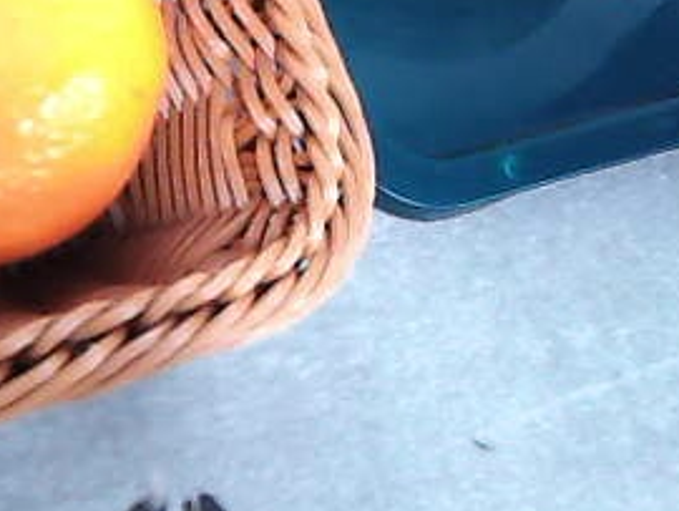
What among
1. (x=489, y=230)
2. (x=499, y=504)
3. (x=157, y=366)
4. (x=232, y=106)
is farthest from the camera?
(x=489, y=230)

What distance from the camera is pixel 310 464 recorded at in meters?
0.258

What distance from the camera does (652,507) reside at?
283mm

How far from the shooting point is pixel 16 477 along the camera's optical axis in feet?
0.773

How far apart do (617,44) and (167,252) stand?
15.3cm

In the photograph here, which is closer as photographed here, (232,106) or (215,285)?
(215,285)

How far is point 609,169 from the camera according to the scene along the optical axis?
30.8 cm

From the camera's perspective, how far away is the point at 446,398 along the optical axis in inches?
10.78

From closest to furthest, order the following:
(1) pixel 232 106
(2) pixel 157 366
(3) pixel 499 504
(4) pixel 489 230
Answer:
1. (2) pixel 157 366
2. (1) pixel 232 106
3. (3) pixel 499 504
4. (4) pixel 489 230

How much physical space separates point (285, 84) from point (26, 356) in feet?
0.236

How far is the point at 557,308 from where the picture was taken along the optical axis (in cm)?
29.0

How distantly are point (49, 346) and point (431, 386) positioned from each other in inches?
4.52

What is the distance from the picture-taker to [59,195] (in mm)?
196

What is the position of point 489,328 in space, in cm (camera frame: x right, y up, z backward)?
(3.6, -1.8, -28.3)

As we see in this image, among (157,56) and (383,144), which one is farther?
(383,144)

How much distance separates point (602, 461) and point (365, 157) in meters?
0.112

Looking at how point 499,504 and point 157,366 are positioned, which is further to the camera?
point 499,504

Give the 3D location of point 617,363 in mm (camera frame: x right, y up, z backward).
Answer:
(67, -26, -291)

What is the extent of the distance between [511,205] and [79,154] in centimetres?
13.4

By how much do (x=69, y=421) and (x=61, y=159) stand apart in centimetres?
7.3

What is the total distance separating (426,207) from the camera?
280mm

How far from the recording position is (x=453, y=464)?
0.269 metres

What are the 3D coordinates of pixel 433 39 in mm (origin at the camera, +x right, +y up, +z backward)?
(24, 55, -299)
